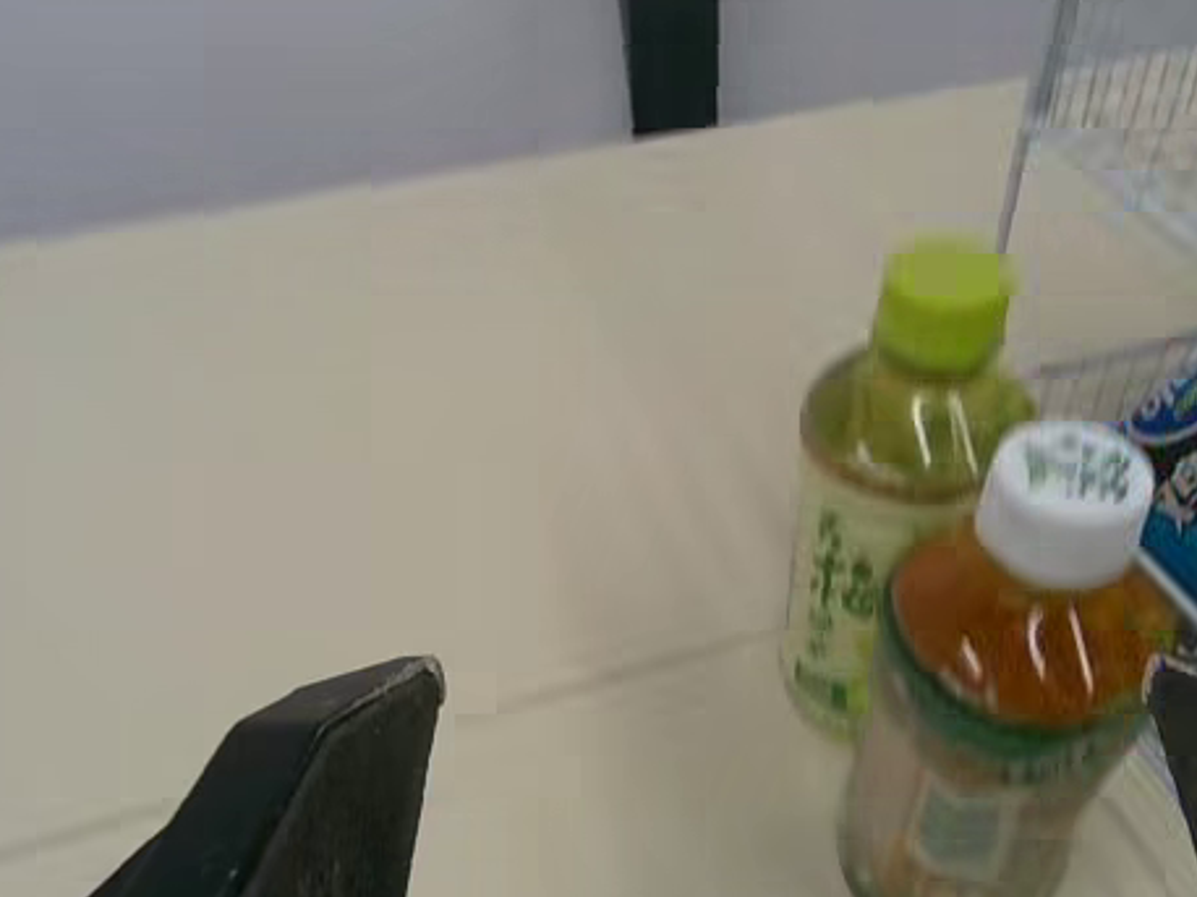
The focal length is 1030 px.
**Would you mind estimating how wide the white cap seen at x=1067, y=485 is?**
29mm

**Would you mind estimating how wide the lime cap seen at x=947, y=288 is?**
28mm

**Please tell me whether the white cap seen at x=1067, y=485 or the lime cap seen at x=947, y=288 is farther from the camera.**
The lime cap

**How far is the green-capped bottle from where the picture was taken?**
247mm

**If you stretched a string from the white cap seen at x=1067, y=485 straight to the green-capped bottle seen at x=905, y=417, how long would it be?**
67mm

